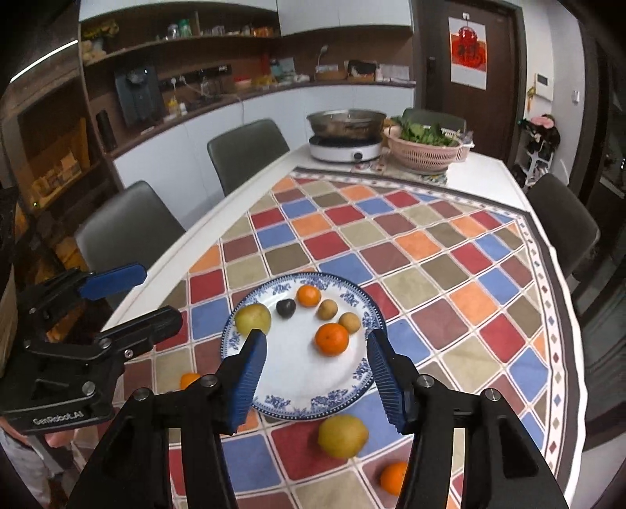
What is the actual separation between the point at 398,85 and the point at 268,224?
1.620 meters

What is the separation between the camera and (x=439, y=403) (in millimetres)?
65

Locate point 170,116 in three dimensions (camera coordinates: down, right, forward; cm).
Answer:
(-89.7, -85.3, 100.7)

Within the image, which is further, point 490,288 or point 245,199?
point 245,199

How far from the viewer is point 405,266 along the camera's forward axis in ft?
1.255

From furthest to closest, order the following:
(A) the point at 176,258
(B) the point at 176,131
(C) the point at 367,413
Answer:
(B) the point at 176,131 → (A) the point at 176,258 → (C) the point at 367,413

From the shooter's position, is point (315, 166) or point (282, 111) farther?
point (282, 111)

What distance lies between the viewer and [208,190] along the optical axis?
1108 millimetres

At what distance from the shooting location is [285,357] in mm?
291

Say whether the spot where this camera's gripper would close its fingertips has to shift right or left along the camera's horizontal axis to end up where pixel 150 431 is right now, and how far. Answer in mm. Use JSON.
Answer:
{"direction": "left", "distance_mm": 52}

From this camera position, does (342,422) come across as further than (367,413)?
No

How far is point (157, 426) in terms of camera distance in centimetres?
5.5

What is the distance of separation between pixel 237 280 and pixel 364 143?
56.1cm

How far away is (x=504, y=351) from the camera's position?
25.0 cm

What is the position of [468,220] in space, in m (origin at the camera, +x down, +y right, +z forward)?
(-0.112, 0.343, 0.461)

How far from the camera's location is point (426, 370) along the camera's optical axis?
0.846 ft

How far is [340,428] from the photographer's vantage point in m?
0.190

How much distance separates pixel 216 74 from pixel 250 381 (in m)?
1.918

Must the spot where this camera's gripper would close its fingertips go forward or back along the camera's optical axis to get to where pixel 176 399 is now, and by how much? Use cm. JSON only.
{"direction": "back", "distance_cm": 6.2}

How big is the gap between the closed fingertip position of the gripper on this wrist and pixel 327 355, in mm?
162

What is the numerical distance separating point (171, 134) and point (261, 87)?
1035mm

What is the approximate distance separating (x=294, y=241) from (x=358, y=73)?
1816 millimetres

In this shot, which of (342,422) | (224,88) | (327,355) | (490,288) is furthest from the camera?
(224,88)

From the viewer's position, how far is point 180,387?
0.266m

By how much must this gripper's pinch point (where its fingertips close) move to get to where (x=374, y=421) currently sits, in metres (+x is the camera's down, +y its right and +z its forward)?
(0.132, 0.063, 0.095)

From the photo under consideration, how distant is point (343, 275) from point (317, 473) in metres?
0.286

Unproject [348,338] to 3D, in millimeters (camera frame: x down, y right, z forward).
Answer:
(82, 38, 278)
